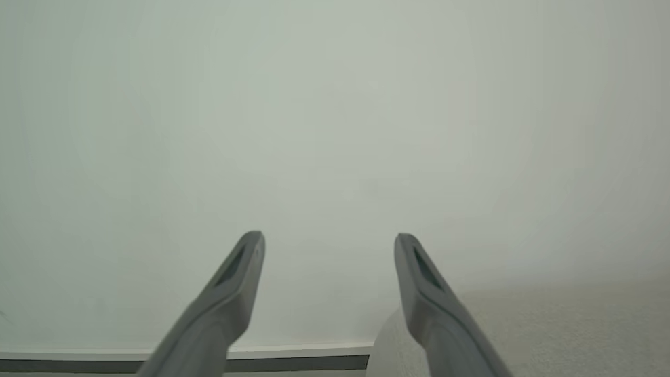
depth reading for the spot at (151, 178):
647 millimeters
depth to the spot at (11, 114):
623 millimeters
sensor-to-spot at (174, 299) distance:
712 millimeters
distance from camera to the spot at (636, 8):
551 millimeters
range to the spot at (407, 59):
587 millimeters
